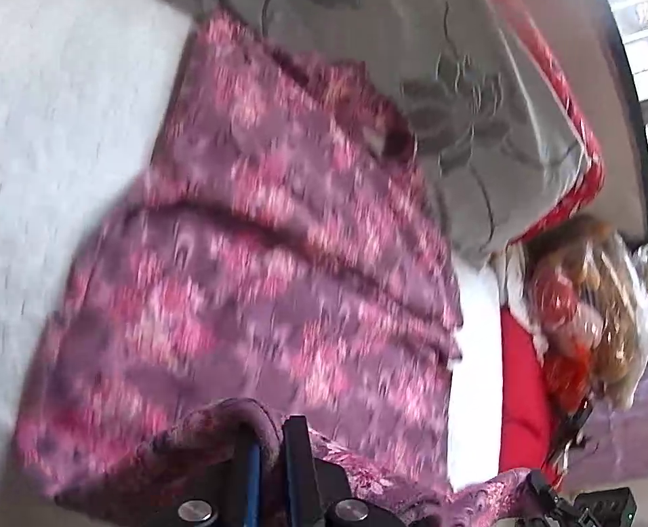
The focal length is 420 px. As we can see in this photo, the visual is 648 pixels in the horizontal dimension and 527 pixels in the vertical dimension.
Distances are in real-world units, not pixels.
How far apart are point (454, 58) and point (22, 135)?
0.45 metres

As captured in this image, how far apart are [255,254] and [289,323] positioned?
55mm

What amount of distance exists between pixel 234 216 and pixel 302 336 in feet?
0.33

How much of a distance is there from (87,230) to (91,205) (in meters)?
0.02

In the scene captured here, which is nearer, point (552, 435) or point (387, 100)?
point (387, 100)

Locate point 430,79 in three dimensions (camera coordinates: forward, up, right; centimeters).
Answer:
(44.7, 21.8, 12.8)

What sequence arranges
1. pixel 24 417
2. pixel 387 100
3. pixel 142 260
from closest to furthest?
1. pixel 24 417
2. pixel 142 260
3. pixel 387 100

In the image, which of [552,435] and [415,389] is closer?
[415,389]

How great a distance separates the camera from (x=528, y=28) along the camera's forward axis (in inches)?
18.41

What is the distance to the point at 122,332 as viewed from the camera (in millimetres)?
197

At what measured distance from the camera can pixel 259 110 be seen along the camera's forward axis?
12.55 inches

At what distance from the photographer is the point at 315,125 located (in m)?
0.38

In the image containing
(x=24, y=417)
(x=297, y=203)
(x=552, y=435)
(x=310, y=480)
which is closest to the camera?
(x=310, y=480)

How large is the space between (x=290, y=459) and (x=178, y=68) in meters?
0.32

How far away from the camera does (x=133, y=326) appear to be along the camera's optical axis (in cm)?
20.2

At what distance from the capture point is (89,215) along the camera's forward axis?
0.22 meters

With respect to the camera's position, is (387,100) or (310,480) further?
(387,100)

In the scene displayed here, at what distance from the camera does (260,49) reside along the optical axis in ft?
1.14

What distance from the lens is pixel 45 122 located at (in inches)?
8.15

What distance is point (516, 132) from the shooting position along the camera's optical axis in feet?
1.69

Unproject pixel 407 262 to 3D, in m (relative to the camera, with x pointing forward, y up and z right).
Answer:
(0.448, 0.003, 0.090)

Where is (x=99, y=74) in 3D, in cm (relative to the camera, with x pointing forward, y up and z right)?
(24.5, 14.1, -15.2)

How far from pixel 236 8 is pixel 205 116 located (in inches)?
5.88
